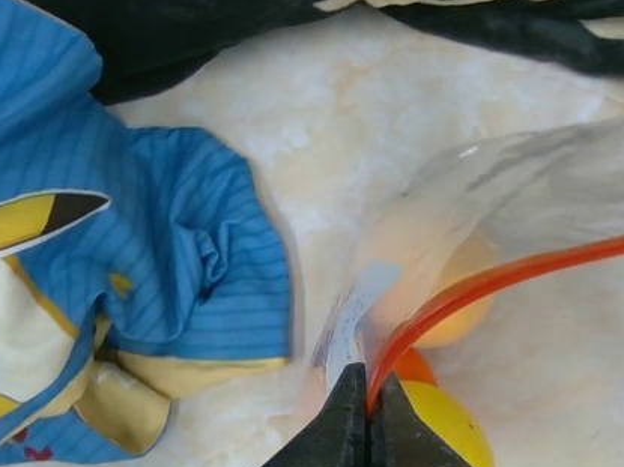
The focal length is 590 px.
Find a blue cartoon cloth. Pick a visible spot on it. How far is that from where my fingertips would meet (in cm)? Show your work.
Where the fingertips would meet: at (372, 382), depth ≈ 14.9 cm
Blue cartoon cloth: at (92, 268), depth ≈ 34.2 cm
Forward = object depth - fingertip depth = 34.2 - 14.9 = 19.3 cm
Right of the fingertips ≈ -16.2 cm
Down from the fingertips ≈ -4.2 cm
Total distance = √(forward² + right² + down²) = √(19.3² + (-16.2)² + (-4.2)²) = 25.5 cm
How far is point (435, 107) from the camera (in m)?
0.412
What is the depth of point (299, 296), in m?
0.400
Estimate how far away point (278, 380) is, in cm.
39.3
